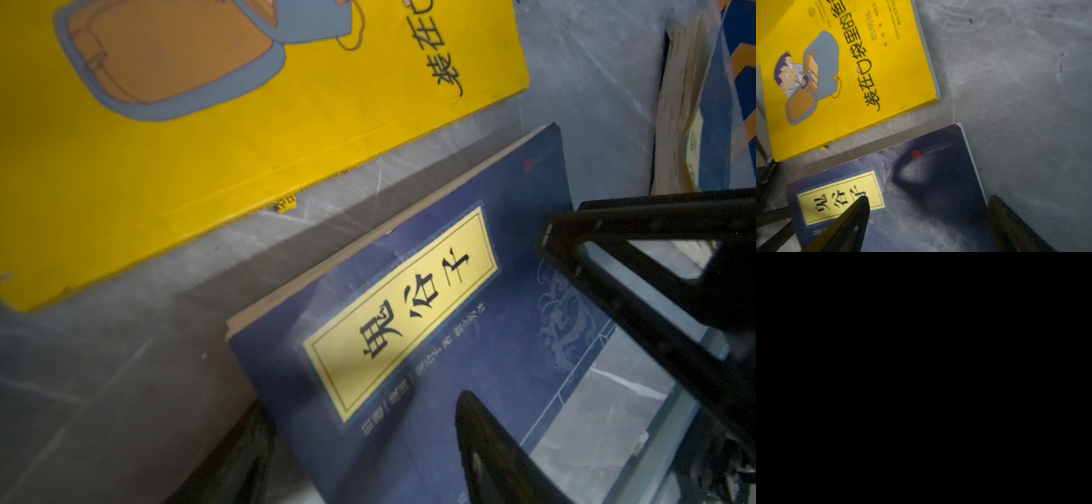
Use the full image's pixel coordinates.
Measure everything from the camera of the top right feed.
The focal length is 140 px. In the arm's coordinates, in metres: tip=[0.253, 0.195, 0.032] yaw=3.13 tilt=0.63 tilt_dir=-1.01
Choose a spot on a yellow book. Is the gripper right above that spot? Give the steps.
Yellow book: at (861, 76)
Where the gripper would land: (931, 197)
Error right in the image ≈ -0.064 m
Error up in the image ≈ 0.091 m
Image right, in the arm's axes = (cos(yaw), sin(yaw)) = (cos(3.13), sin(3.13)) = (-1.000, 0.012)
Image up, in the arm's axes = (-sin(yaw), cos(yaw)) = (-0.012, -1.000)
Move = error right × image right + error up × image up = -0.064 × (-1.000, 0.012) + 0.091 × (-0.012, -1.000) = (0.063, -0.092) m
Target = tip + move = (0.253, 0.195) + (0.063, -0.092) = (0.316, 0.103) m
Length of the move = √(0.063² + (-0.092)²) = 0.112 m
Lined up (within 0.02 m)? 0.112 ≥ 0.02, so no
